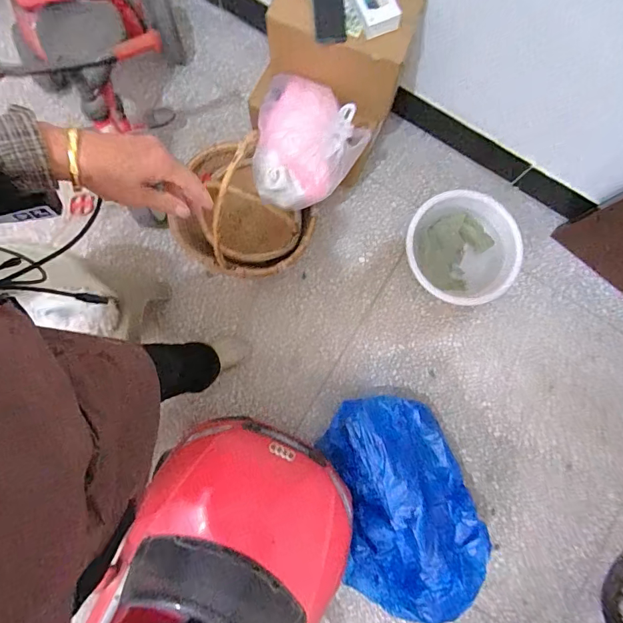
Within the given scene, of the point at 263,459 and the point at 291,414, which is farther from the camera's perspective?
the point at 291,414

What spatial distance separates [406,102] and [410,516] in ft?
4.063

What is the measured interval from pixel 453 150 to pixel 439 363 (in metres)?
0.717

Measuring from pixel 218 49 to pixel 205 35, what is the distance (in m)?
0.064

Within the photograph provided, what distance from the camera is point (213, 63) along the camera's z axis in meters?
1.387

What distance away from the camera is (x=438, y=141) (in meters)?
1.393

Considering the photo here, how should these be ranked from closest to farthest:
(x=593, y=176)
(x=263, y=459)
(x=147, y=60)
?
1. (x=263, y=459)
2. (x=593, y=176)
3. (x=147, y=60)

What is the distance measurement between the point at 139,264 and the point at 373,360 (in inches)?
31.45

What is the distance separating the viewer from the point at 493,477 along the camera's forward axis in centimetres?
124.7

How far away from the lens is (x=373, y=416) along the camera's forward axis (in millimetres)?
1097

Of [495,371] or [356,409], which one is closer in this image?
[356,409]

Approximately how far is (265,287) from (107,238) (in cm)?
52.0

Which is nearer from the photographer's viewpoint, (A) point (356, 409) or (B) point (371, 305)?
(A) point (356, 409)

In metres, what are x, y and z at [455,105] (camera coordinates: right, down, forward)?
(0.453, -0.646, 1.286)

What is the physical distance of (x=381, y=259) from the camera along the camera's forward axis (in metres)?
1.332

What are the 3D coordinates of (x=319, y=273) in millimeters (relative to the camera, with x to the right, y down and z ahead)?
(27, -124, 1324)

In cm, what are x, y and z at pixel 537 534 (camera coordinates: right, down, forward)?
(67.4, 66.6, 122.2)

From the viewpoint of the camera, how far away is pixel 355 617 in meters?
1.181

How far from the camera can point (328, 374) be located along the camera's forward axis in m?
1.270

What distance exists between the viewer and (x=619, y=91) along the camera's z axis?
105.8cm

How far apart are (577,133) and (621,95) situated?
0.422ft

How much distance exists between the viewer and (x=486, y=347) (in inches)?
51.27

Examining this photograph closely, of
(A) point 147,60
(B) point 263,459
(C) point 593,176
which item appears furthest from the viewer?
(A) point 147,60
